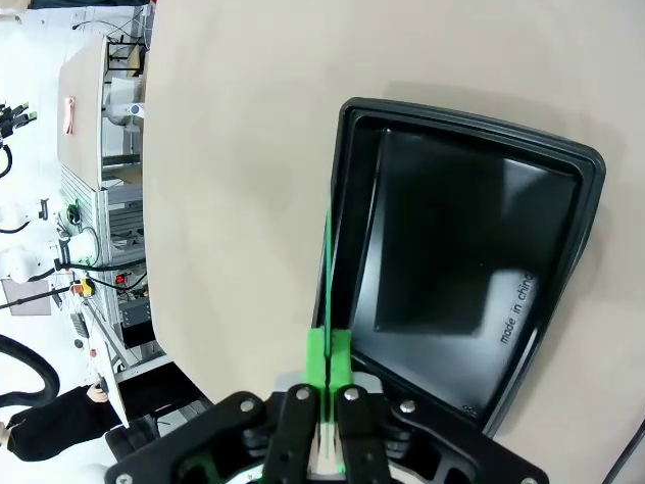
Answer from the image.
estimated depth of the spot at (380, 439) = 8.4 cm
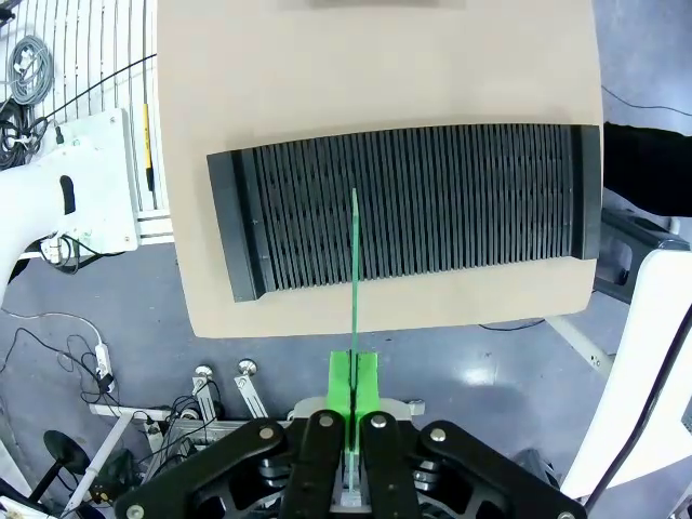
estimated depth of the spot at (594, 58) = 40.4 cm
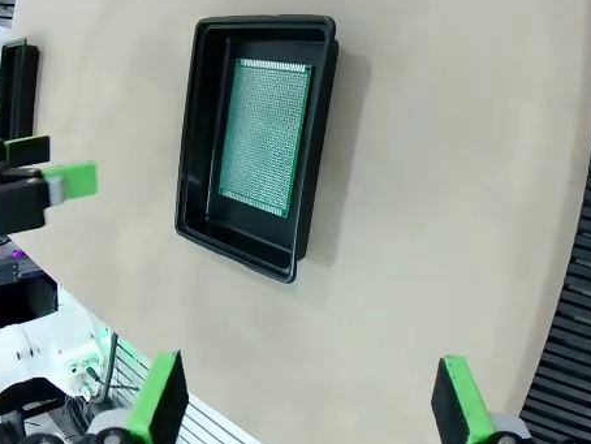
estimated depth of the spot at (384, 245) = 31.9 cm
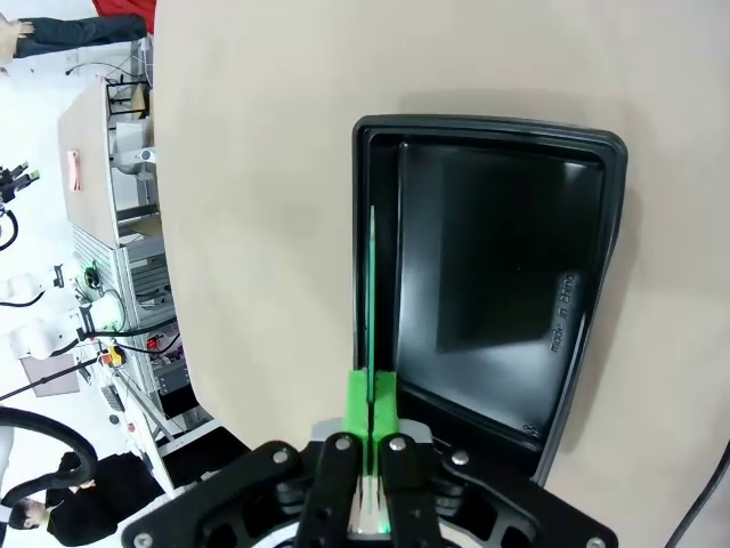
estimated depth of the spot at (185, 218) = 43.4 cm
